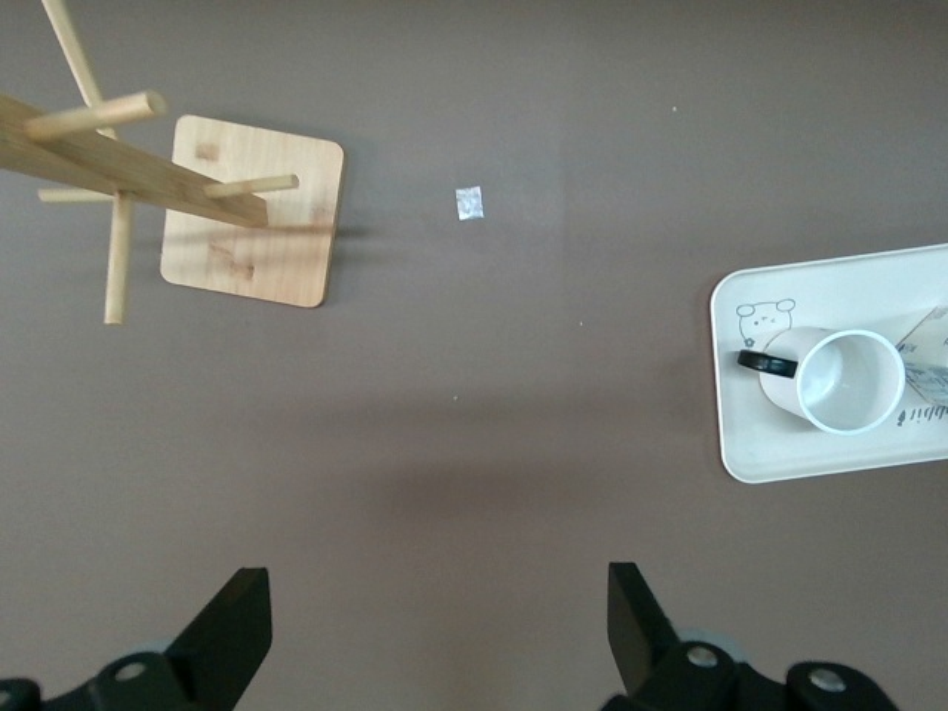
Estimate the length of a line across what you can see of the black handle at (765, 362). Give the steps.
Real span ~ 5.4 cm
Endpoints: (738, 356), (794, 370)
Apparent span = sqrt((794 - 738)**2 + (370 - 356)**2) = 58 px
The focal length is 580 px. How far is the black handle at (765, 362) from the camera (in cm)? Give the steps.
Distance from the camera = focal length * real span / apparent span = 580 * 5.4 / 58 = 54.0 cm
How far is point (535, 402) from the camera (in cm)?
58.6
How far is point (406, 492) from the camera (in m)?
0.598
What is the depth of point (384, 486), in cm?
59.7
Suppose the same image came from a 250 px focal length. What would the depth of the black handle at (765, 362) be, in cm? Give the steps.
Distance from the camera = focal length * real span / apparent span = 250 * 5.4 / 58 = 23.3 cm
